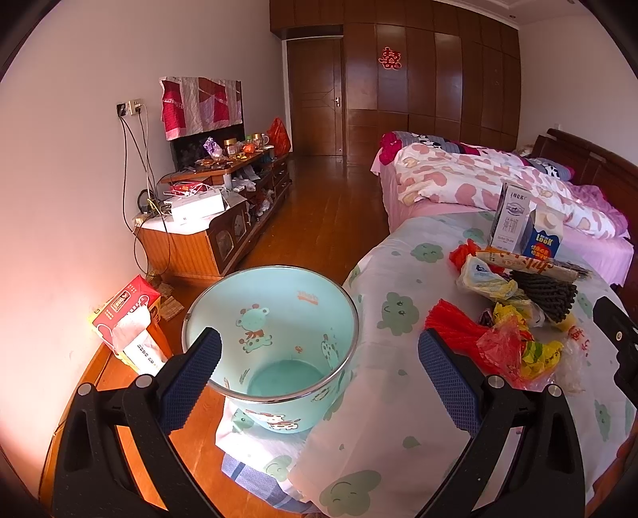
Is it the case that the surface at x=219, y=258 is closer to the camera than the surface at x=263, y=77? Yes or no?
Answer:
Yes.
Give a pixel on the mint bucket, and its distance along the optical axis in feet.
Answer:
x=275, y=318, 1.4 ft
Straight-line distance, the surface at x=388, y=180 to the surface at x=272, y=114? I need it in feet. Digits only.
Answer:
7.5
